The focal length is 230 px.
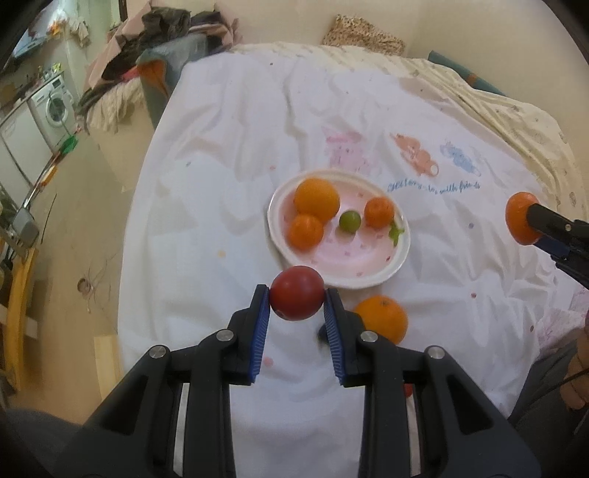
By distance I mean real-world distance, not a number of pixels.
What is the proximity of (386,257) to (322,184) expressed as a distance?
0.13 m

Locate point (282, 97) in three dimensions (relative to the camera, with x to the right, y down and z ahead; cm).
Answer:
(-3.4, -34.0, 48.2)

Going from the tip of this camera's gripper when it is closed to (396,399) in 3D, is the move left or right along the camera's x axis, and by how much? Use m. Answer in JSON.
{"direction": "right", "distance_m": 0.028}

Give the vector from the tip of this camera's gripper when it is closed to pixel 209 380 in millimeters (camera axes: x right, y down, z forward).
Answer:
(-25, 8, -77)

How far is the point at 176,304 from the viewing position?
21.0 centimetres

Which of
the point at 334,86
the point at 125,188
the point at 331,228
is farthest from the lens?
the point at 125,188

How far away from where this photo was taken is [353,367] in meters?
0.07

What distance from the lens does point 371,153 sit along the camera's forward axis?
41.9 cm

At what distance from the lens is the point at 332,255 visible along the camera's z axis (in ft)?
0.95

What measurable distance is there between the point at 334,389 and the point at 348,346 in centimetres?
16.6

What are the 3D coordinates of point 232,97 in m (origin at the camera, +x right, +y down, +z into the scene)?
(-0.152, -0.330, 0.454)

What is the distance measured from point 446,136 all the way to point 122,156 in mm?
1098

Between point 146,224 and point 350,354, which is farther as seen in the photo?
point 146,224

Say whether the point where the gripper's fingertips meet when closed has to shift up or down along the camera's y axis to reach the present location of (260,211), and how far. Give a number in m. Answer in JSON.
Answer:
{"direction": "up", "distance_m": 0.067}

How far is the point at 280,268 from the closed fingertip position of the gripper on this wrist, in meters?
0.13

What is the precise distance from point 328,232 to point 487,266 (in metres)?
0.29

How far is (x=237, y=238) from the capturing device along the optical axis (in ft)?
0.87

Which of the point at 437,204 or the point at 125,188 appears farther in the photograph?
the point at 125,188

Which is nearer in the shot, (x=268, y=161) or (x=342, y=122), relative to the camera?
(x=268, y=161)

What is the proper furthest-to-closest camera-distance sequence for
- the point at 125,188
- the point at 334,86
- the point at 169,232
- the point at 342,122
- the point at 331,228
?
1. the point at 125,188
2. the point at 334,86
3. the point at 342,122
4. the point at 331,228
5. the point at 169,232

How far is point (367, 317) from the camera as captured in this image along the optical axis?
206 mm

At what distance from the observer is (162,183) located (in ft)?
0.99

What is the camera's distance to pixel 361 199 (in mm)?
347

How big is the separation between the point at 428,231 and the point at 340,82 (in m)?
0.58

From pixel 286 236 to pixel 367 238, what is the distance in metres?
0.12

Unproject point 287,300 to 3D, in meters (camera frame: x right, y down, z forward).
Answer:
(-0.004, 0.033, 0.112)

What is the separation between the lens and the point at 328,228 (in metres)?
0.32
